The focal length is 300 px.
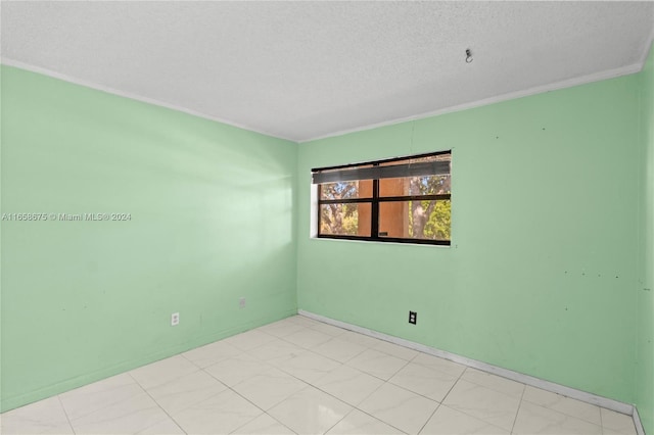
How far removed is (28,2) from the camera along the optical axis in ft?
4.99

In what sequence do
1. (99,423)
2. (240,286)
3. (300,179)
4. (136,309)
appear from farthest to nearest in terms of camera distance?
(300,179)
(240,286)
(136,309)
(99,423)

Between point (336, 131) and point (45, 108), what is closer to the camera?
point (45, 108)

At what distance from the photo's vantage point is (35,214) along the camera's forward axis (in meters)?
2.20

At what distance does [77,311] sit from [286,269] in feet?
7.20

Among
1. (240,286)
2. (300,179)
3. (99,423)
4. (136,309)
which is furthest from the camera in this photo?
(300,179)

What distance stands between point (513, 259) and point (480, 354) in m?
0.91

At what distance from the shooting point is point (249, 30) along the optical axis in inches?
67.7

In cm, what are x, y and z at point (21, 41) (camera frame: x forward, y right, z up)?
(186, -187, 108)

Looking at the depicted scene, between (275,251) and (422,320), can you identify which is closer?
(422,320)

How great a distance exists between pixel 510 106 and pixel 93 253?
3671 millimetres

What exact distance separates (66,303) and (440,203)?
3339mm

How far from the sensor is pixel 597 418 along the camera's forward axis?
204 cm

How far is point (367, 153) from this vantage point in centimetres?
351

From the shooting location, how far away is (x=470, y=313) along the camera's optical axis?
2.77 m

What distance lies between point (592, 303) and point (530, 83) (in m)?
1.73

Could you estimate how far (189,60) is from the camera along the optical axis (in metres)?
2.08

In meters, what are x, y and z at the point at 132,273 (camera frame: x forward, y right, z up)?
(2.66, -1.71, -0.49)

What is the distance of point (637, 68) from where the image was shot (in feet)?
6.81

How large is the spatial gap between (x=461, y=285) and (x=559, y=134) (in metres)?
1.48

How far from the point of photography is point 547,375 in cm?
239

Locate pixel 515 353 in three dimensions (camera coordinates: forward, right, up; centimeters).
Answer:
(253, 158, -114)

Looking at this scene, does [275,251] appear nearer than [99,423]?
No
